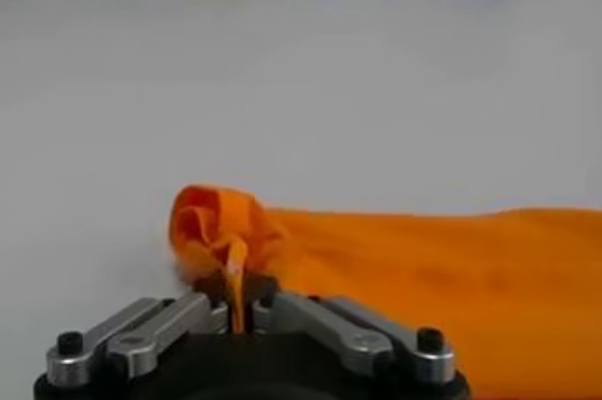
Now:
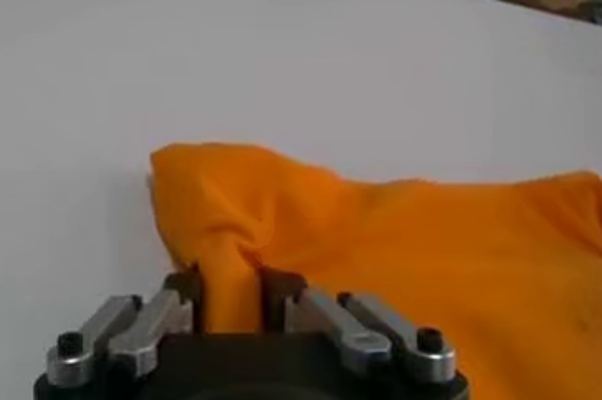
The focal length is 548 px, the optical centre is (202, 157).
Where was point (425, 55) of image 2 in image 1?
[560, 57]
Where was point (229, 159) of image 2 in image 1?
moved
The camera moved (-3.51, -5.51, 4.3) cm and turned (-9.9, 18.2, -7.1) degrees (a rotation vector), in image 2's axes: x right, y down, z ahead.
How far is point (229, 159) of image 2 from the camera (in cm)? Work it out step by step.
Same point in image 1: it moved, so can't triangulate
Estimated depth ≈ 26.5 cm
